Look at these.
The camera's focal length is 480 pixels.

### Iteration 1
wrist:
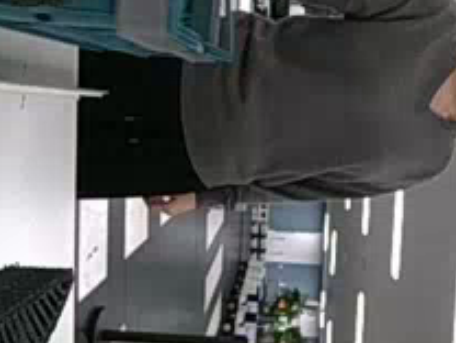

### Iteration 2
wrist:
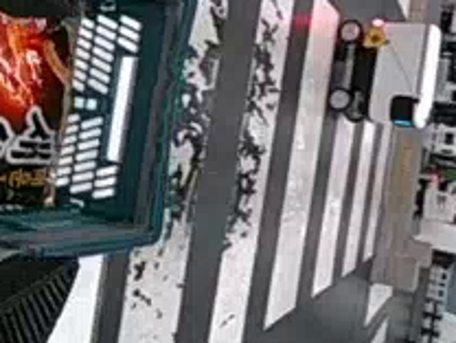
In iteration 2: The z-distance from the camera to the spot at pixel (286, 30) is 269.6 cm.
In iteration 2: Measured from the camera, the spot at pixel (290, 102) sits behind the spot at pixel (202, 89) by 87.6 cm.
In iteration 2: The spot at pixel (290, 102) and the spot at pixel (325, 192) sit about 118.4 cm from each other.
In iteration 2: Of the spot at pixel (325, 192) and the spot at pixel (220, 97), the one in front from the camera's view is the spot at pixel (220, 97).
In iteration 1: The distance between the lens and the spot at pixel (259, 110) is 92.9 cm.
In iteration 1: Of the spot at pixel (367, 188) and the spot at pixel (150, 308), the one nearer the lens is the spot at pixel (367, 188).
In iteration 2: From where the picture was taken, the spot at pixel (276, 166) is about 290.7 cm away.
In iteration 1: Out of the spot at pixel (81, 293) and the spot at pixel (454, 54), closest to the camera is the spot at pixel (454, 54).
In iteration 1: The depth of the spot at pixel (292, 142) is 93.1 cm.
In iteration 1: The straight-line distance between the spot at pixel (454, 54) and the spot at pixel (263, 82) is 36.8 cm.
